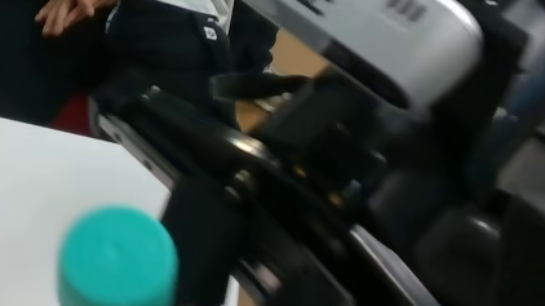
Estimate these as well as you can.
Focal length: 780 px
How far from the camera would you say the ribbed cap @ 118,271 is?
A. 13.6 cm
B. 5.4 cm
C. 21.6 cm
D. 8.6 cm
A
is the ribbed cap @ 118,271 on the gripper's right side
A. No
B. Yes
A
